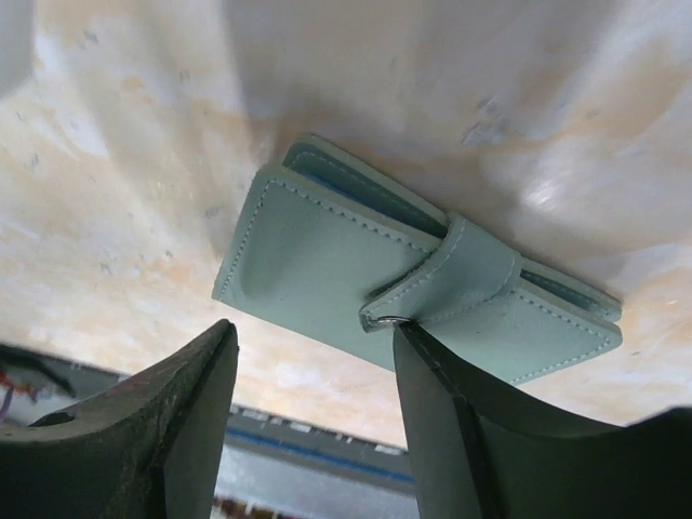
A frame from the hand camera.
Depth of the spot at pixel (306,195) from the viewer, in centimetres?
about 11.1 cm

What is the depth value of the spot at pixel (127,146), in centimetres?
about 12.9 cm

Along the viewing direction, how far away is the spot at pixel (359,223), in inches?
about 4.5 in

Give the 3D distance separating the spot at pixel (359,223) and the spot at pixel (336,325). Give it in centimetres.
about 5.3 cm

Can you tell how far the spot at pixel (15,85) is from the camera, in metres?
about 0.078 m

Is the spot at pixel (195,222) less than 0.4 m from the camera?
yes

